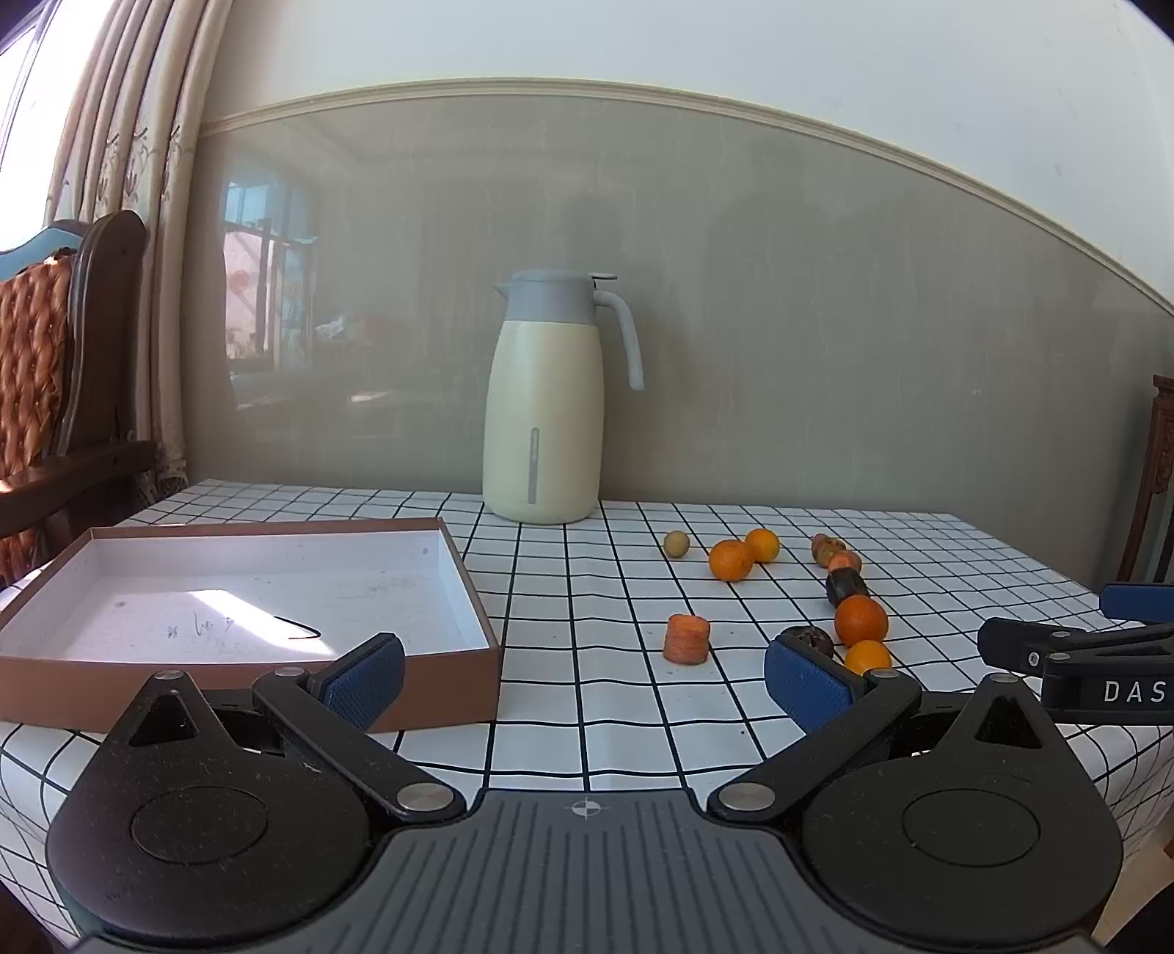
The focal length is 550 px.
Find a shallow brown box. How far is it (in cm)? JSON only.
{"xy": [226, 604], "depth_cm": 34.1}
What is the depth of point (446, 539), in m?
0.417
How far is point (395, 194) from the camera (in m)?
0.603
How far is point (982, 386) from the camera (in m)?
0.707
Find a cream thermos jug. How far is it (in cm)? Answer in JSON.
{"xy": [544, 409], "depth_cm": 55.3}
